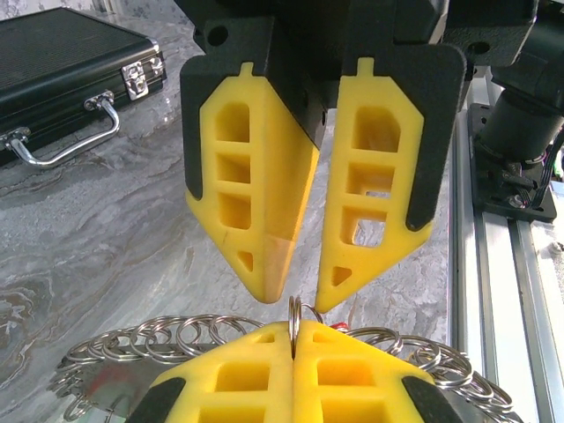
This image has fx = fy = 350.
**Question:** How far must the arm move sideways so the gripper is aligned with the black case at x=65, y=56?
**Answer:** left 24.5 cm

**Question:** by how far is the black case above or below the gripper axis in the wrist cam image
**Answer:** up 6.4 cm

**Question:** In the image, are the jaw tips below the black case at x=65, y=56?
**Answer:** yes

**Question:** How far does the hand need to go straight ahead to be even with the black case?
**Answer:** 33.6 cm

